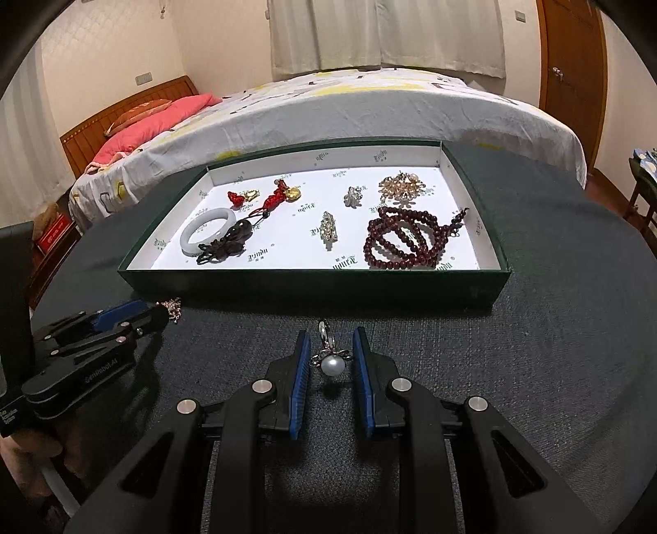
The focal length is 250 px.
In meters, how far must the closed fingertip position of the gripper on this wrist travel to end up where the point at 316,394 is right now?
0.03

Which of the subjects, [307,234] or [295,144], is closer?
[307,234]

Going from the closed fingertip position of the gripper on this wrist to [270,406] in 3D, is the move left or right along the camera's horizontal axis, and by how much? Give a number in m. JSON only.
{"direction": "left", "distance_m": 0.021}

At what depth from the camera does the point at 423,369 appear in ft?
0.42

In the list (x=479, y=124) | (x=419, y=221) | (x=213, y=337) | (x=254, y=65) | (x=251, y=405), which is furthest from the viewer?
(x=254, y=65)

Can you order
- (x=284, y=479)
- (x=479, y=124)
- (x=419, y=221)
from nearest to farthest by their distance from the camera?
(x=284, y=479), (x=419, y=221), (x=479, y=124)

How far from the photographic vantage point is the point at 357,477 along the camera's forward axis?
9.5cm

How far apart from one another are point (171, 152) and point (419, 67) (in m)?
1.59

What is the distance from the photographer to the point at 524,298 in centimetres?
14.2

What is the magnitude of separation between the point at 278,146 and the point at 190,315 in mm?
432

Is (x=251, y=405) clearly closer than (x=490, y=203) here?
Yes

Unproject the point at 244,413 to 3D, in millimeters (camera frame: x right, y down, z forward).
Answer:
(-26, 41, 64)

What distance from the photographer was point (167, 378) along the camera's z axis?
143 mm

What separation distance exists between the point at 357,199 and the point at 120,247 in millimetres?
361

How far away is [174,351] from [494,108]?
600 mm

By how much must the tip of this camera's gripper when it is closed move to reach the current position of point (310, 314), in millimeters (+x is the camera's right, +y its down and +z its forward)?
(-15, -11, 36)

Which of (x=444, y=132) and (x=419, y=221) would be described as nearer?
(x=419, y=221)

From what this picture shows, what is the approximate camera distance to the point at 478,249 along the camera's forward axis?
16.6cm

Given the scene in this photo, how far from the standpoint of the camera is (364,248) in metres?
0.19

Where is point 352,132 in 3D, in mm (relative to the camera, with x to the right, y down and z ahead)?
(39, -280, 434)

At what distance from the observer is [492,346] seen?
12.6 centimetres

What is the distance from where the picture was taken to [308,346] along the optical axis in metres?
0.11

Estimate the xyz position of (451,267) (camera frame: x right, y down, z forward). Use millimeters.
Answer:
(87, -6, 170)

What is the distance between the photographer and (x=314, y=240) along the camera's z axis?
8.35 inches

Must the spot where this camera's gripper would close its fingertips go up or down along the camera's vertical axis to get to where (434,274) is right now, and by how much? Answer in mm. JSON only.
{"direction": "up", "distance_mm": 37}

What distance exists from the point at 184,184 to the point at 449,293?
1.605ft

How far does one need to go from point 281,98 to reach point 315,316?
689mm
